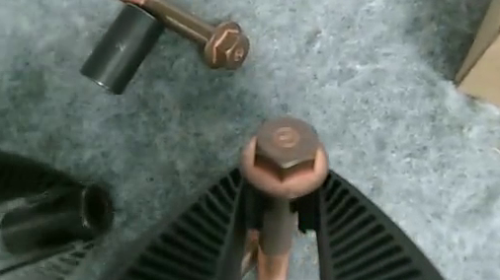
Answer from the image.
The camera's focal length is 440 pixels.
Q: Depth of the dark cylindrical metal sleeve @ (112, 66) from the viewer?
[1] 28 cm
[2] 17 cm
A: 2
Q: Tell me the distance from the camera to the bolt @ (223, 42).
[1] 4 cm
[2] 17 cm
[3] 8 cm
A: 2
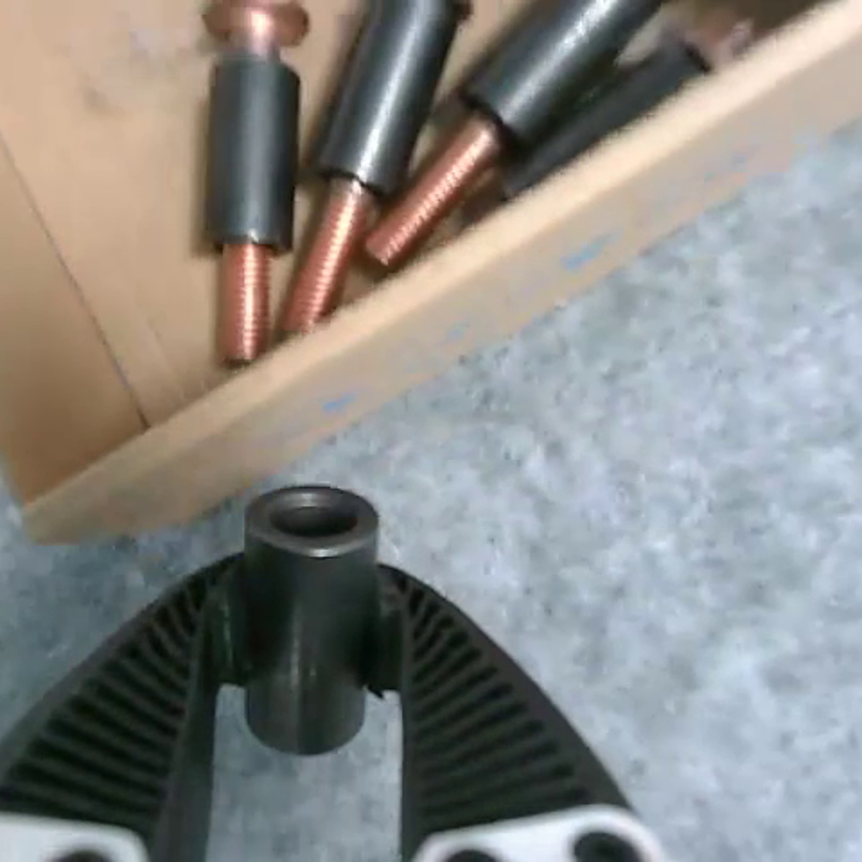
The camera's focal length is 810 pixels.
Q: Depth of the cardboard box from the viewer?
[1] 18 cm
[2] 37 cm
A: 1
Q: Tell me the distance from the camera to the copper bolt @ (471, 151).
[1] 5 cm
[2] 3 cm
[3] 14 cm
[4] 8 cm
A: 3
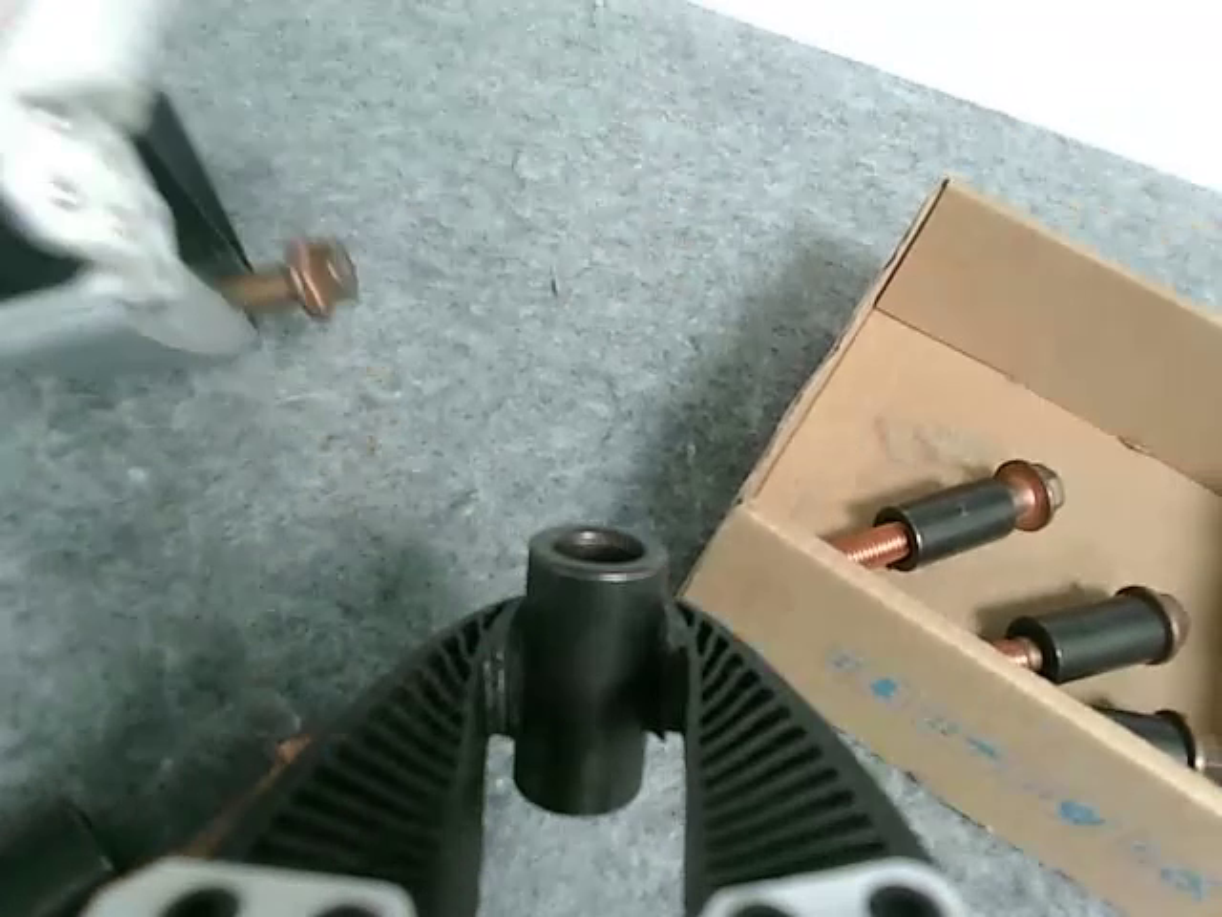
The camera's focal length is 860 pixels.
Q: Depth of the cardboard box from the viewer?
[1] 70 cm
[2] 44 cm
[3] 28 cm
[4] 112 cm
A: 3
Q: Tell me the distance from the camera to the black cylindrical metal sleeve @ (587, 639).
[1] 11 cm
[2] 24 cm
A: 1
